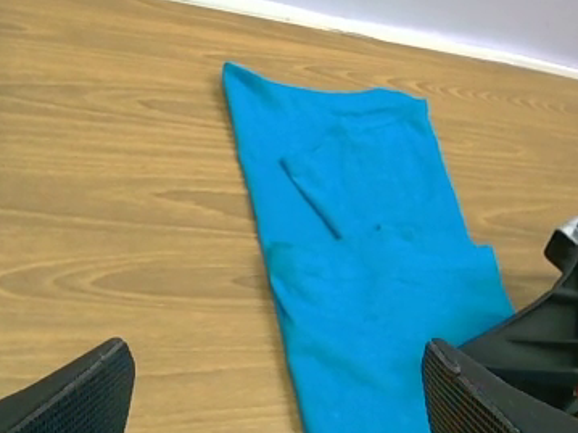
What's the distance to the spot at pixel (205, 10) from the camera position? roughly 62.0 cm
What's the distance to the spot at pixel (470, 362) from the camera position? roughly 12.0 cm
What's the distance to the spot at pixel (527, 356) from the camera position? roughly 39.3 cm
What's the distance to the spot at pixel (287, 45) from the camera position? roughly 63.0 cm
